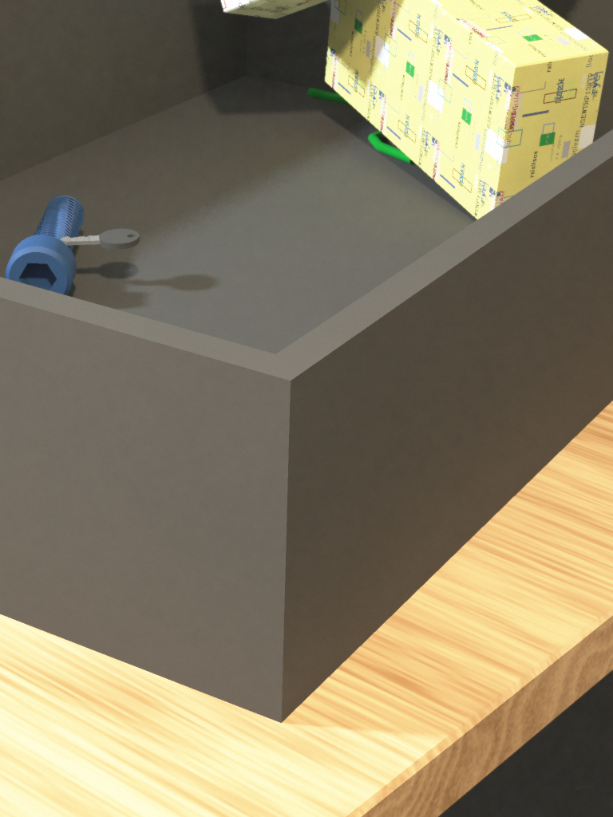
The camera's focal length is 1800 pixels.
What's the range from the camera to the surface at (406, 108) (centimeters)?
Approx. 99.8 cm

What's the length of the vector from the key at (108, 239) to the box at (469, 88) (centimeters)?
Approx. 21.4 cm

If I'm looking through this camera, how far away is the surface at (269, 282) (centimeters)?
Approx. 87.9 cm

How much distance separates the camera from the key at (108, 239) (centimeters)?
Approx. 85.5 cm

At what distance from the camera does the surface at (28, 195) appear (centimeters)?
Approx. 97.8 cm

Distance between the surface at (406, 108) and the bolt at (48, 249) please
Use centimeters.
Approx. 26.0 cm

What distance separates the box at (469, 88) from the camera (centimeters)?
Approx. 93.4 cm

